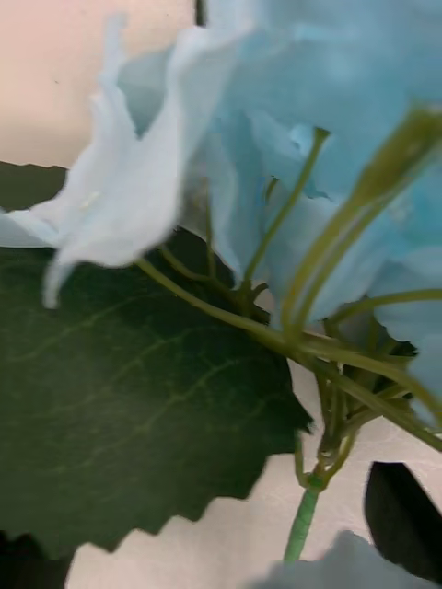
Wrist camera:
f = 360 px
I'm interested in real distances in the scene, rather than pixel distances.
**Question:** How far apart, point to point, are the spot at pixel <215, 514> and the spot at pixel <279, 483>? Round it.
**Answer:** 3 cm

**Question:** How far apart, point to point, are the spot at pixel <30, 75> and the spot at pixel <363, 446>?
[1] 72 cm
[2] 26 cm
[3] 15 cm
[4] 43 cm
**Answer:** 3

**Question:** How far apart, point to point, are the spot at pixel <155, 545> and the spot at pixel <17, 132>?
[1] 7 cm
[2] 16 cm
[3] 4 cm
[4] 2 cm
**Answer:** 2

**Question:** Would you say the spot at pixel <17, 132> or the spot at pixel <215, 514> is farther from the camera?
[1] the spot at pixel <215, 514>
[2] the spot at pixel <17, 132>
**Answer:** 1

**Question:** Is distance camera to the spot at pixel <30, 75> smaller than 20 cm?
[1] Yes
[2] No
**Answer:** 1

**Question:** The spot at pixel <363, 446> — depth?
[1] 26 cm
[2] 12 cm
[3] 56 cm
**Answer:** 2

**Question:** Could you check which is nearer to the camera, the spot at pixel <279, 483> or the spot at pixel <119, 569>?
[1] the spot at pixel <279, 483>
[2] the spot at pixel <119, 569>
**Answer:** 1

